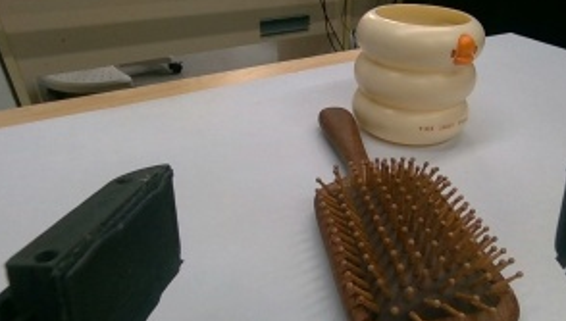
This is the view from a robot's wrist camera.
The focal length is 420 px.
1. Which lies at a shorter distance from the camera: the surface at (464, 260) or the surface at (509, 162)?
The surface at (464, 260)
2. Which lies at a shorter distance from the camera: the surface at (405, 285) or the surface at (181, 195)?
The surface at (405, 285)
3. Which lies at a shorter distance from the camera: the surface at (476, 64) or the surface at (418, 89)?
The surface at (418, 89)
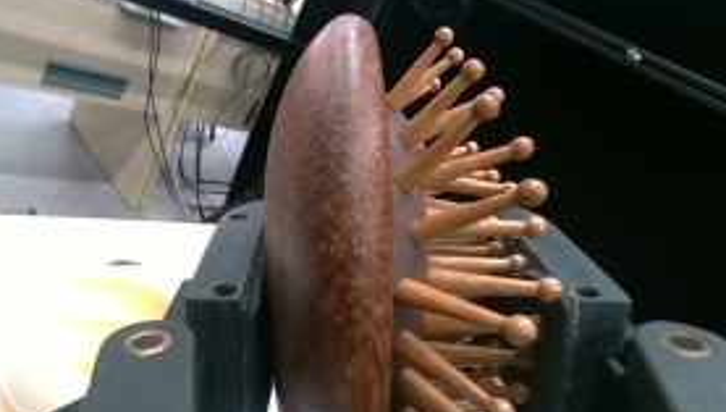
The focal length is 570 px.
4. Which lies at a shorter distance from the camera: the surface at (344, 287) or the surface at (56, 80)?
The surface at (344, 287)
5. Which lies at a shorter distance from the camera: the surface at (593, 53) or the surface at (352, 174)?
The surface at (352, 174)
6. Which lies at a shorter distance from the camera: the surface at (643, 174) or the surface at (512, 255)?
The surface at (512, 255)
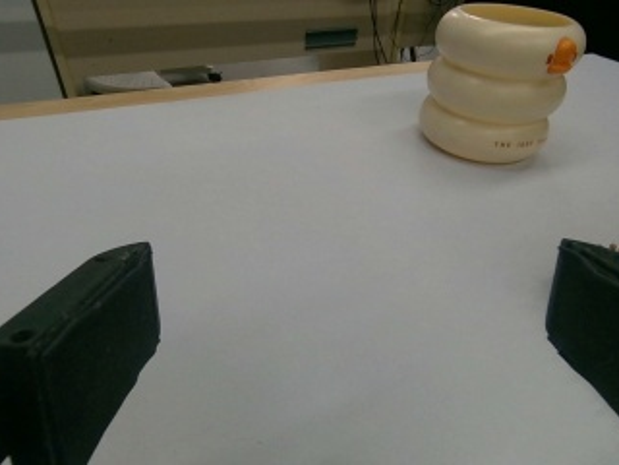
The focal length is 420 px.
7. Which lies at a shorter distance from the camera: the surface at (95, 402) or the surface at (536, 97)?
The surface at (95, 402)
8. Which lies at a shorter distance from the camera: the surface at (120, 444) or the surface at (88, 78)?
The surface at (120, 444)
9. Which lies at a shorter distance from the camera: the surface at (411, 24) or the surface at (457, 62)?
The surface at (457, 62)
